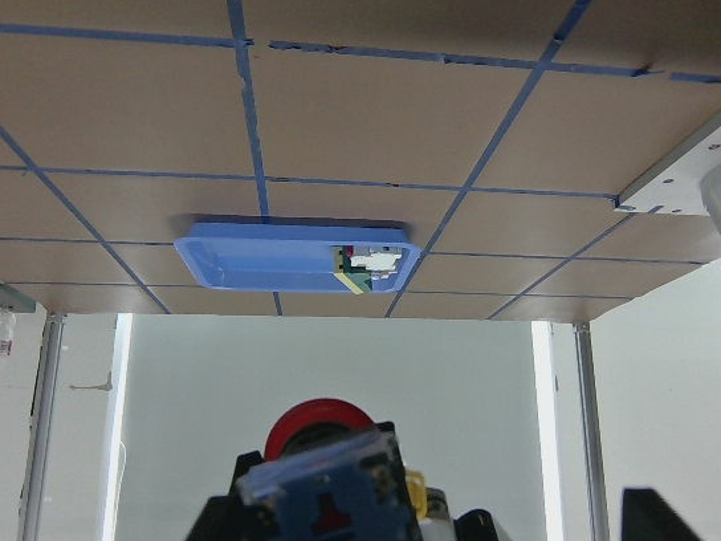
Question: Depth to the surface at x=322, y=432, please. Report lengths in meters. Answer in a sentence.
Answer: Relative to the camera, the surface at x=322, y=432 sits at a depth of 0.177 m.

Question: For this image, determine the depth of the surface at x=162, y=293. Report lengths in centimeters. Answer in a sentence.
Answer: Relative to the camera, the surface at x=162, y=293 sits at a depth of 119.5 cm.

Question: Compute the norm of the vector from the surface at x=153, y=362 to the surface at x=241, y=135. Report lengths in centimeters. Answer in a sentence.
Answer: distance from the surface at x=153, y=362 to the surface at x=241, y=135 is roughly 201.8 cm

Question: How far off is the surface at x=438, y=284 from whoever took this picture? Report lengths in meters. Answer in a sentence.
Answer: In this image, the depth of the surface at x=438, y=284 is roughly 1.140 m.

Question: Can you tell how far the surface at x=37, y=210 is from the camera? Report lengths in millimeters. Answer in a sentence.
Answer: The surface at x=37, y=210 appears at a camera distance of 789 mm.

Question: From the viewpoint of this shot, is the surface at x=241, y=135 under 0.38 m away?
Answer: no

